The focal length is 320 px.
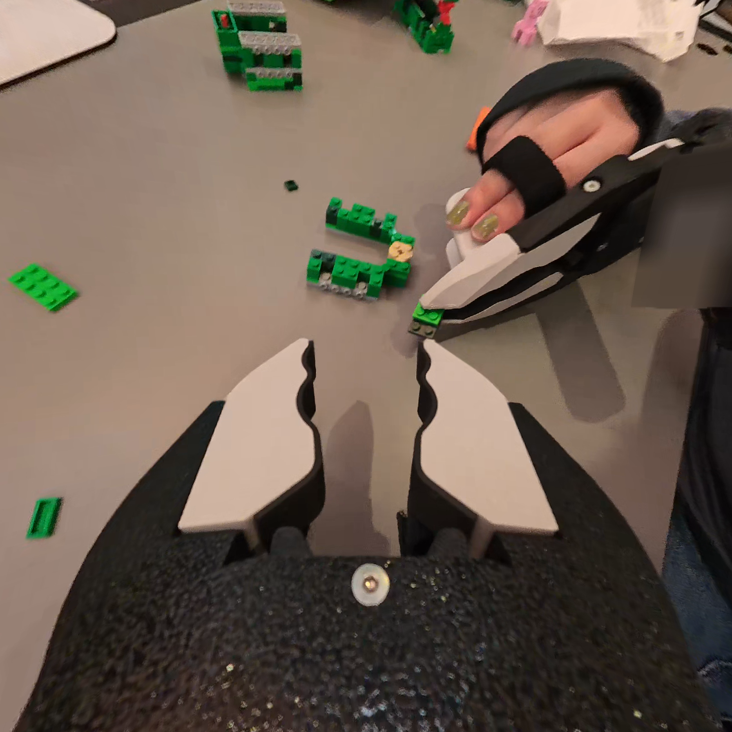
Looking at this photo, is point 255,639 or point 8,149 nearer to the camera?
point 255,639

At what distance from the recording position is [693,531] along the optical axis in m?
0.21

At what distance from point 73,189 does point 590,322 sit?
1.227 ft

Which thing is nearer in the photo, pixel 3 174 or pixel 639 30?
pixel 3 174

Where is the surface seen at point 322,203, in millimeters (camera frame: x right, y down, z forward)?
(-33, -125, 241)

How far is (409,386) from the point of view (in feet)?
0.63

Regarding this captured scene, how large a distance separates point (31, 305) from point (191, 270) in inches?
3.28

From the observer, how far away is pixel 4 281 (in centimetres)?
17.9

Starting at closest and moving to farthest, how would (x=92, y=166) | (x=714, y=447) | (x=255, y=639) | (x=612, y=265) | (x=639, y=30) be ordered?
(x=255, y=639) < (x=714, y=447) < (x=92, y=166) < (x=612, y=265) < (x=639, y=30)

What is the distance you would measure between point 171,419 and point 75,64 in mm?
321

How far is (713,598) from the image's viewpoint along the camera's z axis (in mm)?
207

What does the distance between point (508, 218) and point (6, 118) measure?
0.35 m

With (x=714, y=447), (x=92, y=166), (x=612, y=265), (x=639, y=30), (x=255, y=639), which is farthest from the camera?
(x=639, y=30)

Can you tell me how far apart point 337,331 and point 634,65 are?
1.951 feet

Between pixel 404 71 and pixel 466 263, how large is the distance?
309mm

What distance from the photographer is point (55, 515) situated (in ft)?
0.46

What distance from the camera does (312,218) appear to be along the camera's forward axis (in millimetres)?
233

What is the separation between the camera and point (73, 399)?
16.1 centimetres

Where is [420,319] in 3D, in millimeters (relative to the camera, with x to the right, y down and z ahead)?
(32, -28, 186)

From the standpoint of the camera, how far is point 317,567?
0.05 m

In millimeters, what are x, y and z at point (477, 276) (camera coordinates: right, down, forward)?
(58, -47, 164)

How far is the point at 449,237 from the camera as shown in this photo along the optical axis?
0.25 m

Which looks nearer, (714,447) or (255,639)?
(255,639)
